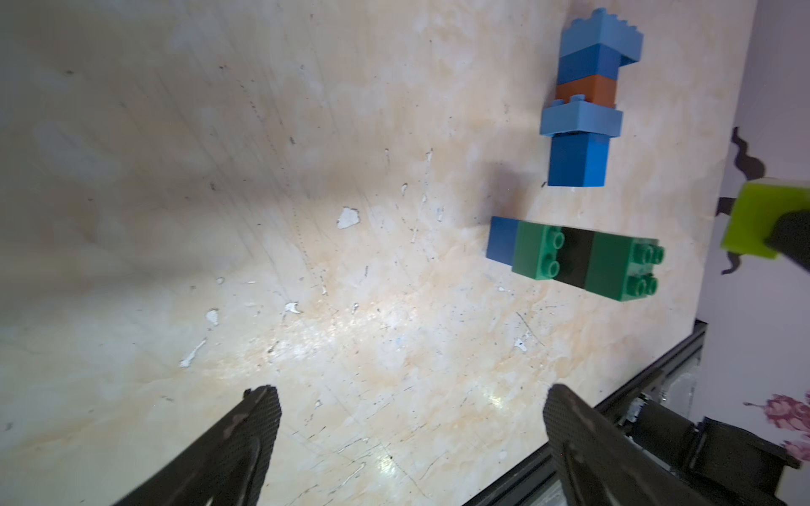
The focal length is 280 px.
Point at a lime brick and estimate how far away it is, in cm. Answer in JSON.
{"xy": [538, 241], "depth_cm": 16.7}
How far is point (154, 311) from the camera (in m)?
0.124
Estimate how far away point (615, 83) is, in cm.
22.1
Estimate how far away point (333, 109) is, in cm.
14.9
